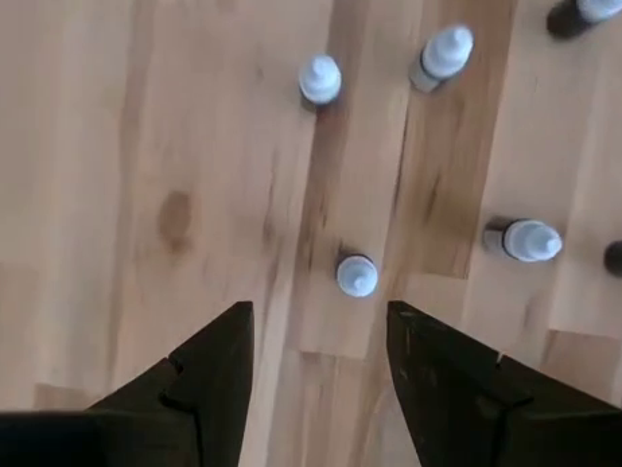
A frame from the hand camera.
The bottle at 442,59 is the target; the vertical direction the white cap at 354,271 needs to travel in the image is up.
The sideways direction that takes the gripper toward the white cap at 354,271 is right.
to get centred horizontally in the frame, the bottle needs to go left.
